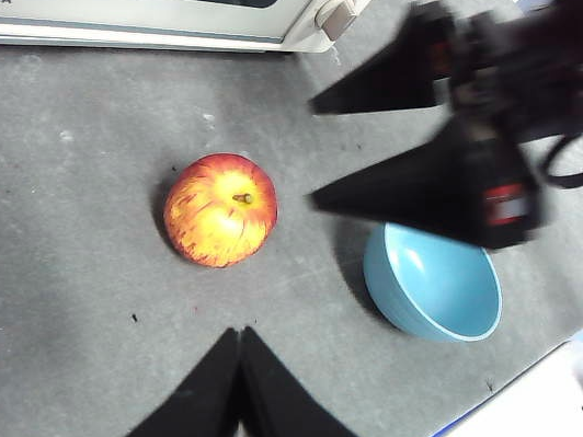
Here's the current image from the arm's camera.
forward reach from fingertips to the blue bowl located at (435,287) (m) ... 0.29
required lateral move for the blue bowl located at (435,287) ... right
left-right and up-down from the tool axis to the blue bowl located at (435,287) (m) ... 0.17 to the right, 0.14 down
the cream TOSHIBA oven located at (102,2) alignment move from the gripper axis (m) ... 0.10 to the left, 0.09 up
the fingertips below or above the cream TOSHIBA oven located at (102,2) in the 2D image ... below
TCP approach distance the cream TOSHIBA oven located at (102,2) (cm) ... 27
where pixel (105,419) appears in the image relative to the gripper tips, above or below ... below
